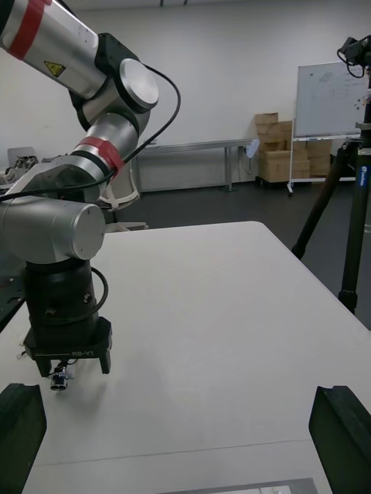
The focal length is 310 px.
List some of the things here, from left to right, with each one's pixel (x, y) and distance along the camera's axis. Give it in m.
1. gray metal workbench: [227, 145], 4.971 m
2. brown cardboard box: [266, 118], 4.829 m
3. brown cardboard box: [273, 171], 4.790 m
4. brown cardboard box: [284, 126], 4.814 m
5. brown cardboard box: [300, 155], 4.716 m
6. brown cardboard box: [314, 149], 4.722 m
7. brown cardboard box: [320, 166], 4.816 m
8. whiteboard: [331, 101], 4.170 m
9. black tripod: [357, 151], 0.933 m

